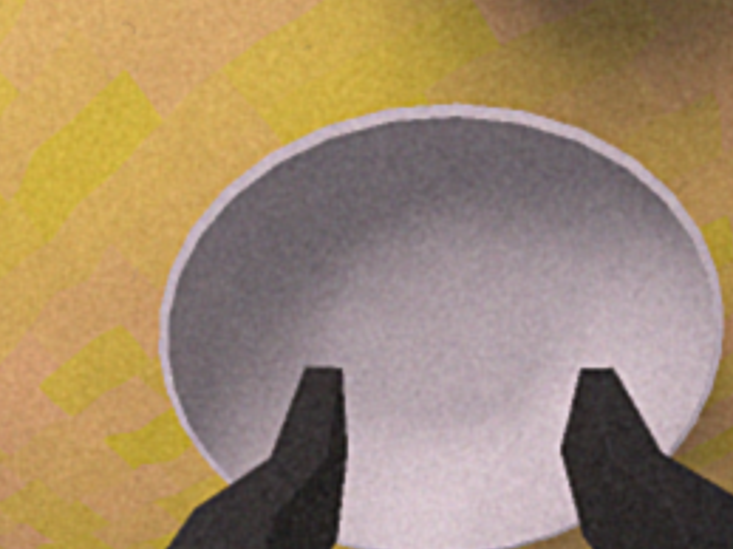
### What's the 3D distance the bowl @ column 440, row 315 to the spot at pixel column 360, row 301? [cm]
3

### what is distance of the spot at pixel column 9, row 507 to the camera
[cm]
30

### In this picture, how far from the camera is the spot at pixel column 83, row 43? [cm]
16

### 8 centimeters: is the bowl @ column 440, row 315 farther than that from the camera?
yes

